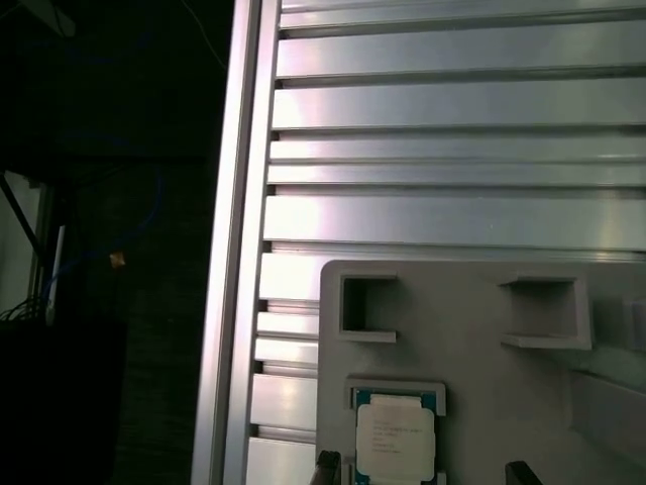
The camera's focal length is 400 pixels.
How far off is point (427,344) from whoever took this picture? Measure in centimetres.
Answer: 24.5 centimetres
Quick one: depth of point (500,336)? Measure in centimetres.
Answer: 24.2 centimetres
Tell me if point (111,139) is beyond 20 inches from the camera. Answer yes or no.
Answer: yes
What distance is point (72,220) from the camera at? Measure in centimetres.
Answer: 121.1 centimetres
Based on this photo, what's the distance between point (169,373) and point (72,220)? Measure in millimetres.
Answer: 552 millimetres
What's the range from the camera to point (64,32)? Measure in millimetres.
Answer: 1267 millimetres
